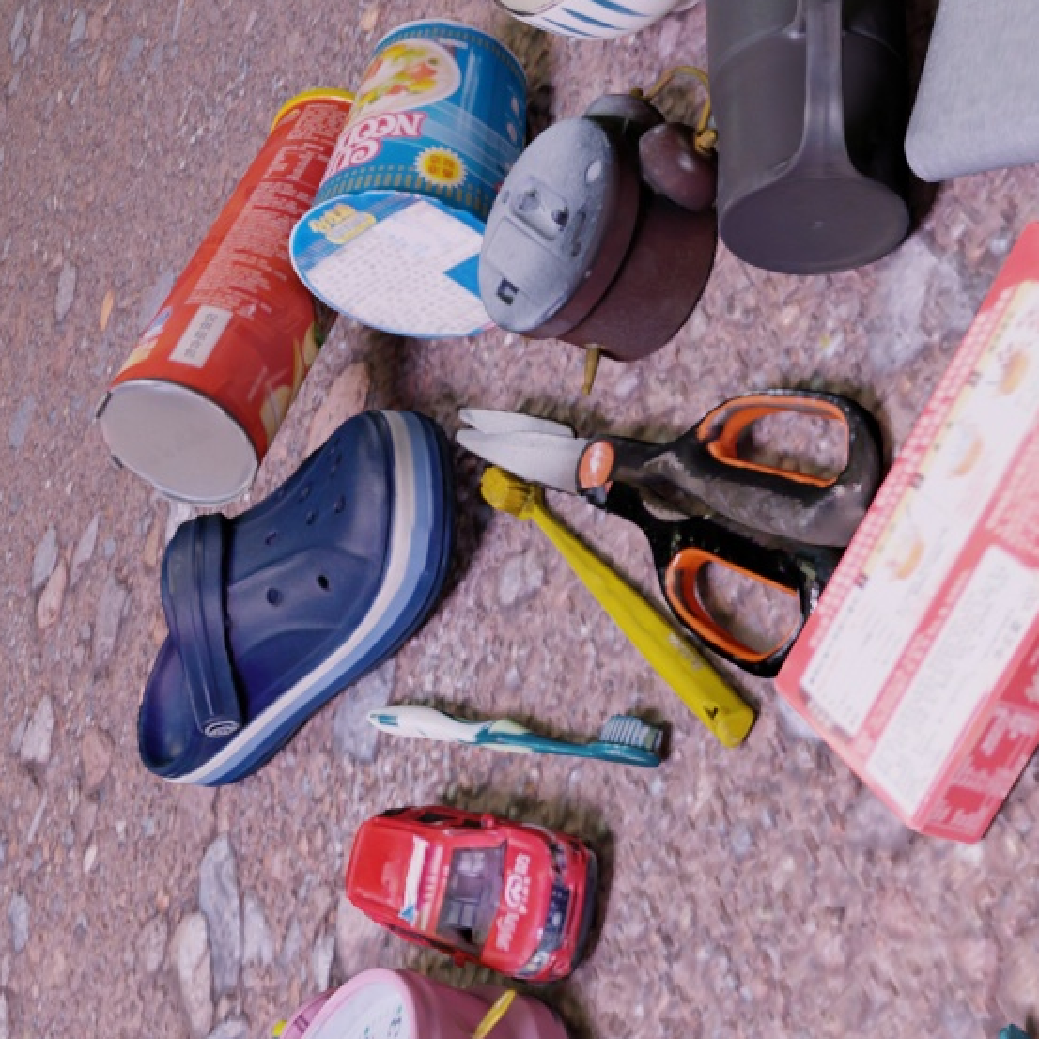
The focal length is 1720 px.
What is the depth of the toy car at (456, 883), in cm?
59.9
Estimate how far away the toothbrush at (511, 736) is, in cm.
63.5
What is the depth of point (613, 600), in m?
0.60
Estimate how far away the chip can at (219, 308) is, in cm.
76.0
